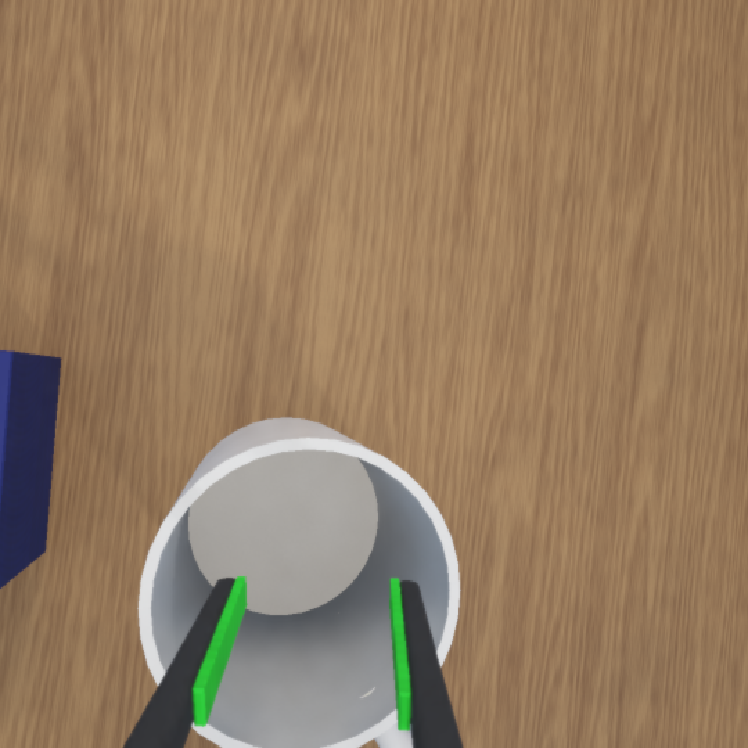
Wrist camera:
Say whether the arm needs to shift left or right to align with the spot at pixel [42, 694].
left
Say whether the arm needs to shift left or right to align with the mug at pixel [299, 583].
left
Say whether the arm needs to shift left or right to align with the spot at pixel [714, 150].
right
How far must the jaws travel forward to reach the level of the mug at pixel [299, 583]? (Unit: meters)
0.104
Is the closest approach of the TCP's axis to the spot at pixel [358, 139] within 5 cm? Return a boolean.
False
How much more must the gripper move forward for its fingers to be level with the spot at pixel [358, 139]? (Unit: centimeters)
15.3
